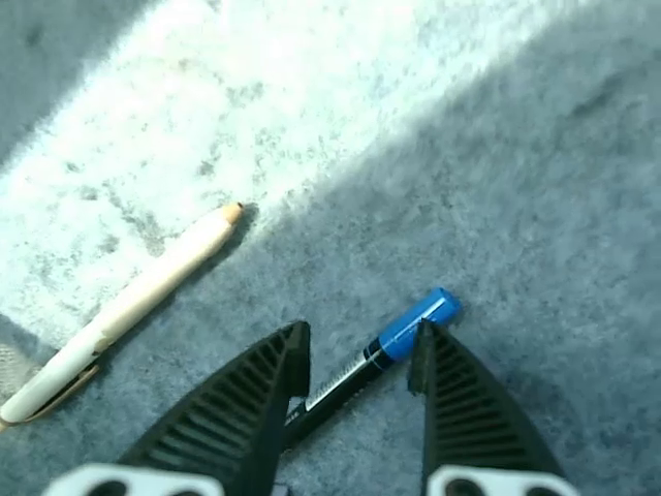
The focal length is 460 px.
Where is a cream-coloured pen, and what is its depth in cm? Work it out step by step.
Location: (135, 302)
Edge pixels: (107, 303), (132, 328)
Size in pixels = sqrt((132 - 107)^2 + (328 - 303)^2) = 35 px
True size ≈ 1.2 cm
Depth = focal length * true size / size in pixels = 460 * 1.2 / 35 = 15.8 cm
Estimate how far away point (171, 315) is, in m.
0.166
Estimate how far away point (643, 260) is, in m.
0.131
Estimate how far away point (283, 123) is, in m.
0.141
